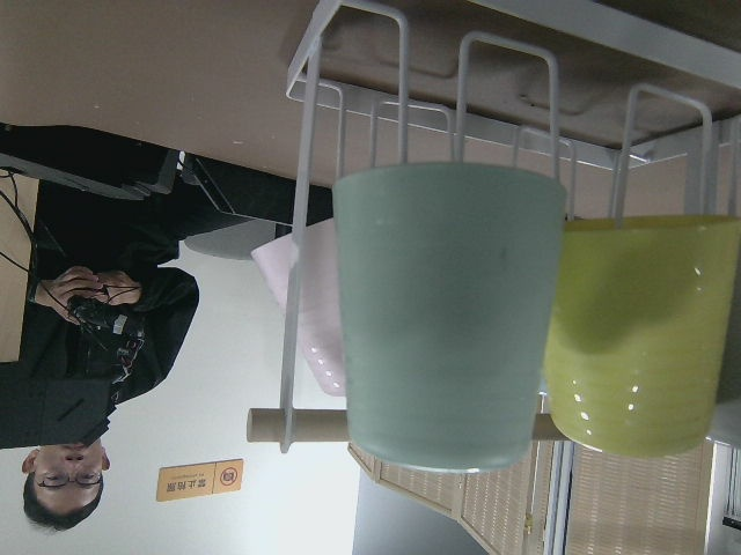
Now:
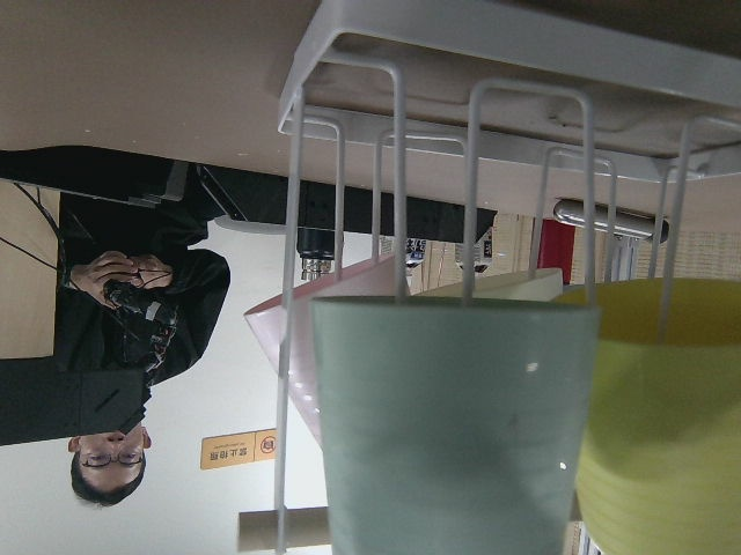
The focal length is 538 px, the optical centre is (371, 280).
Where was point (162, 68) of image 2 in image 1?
[192, 28]
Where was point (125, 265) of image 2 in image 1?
[91, 281]
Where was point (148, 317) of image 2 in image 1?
[116, 330]
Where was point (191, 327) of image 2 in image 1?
[157, 346]
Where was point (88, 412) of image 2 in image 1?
[51, 421]
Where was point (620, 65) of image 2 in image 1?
[579, 21]
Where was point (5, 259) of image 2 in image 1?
out of view
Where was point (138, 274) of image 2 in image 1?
[104, 290]
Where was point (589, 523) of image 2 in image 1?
[557, 408]
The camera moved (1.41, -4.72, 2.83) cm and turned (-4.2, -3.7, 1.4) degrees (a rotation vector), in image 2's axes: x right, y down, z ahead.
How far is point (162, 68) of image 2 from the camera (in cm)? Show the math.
Same point in image 1: (192, 28)
Lens distortion: small
Without the rotation = (192, 28) rotated by (4.2, 3.7, -1.4) degrees = (217, -12)
Disparity in y = -12 - 68 = -80 px
Pixels from centre = -12 - 280 = -292 px
Depth = (focal length × move down - pixels from centre × move ahead) / disparity = (538 × (-4.72) - (-292) × 2.83) / (-80) = (-2539.36 - (-826.36)) / (-80) = -1713 / (-80) = 21.4 cm
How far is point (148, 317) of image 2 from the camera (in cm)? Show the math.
Same point in image 1: (116, 330)
Lens distortion: small
Without the rotation = (116, 330) rotated by (4.2, 3.7, -1.4) degrees = (159, 295)
Disparity in y = 295 - 317 = -22 px
Pixels from centre = 295 - 280 = 15 px
Depth = (focal length × move down - pixels from centre × move ahead) / disparity = (538 × (-4.72) - 15 × 2.83) / (-22) = (-2539.36 - 42.45) / (-22) = -2581.81 / (-22) = 117.4 cm
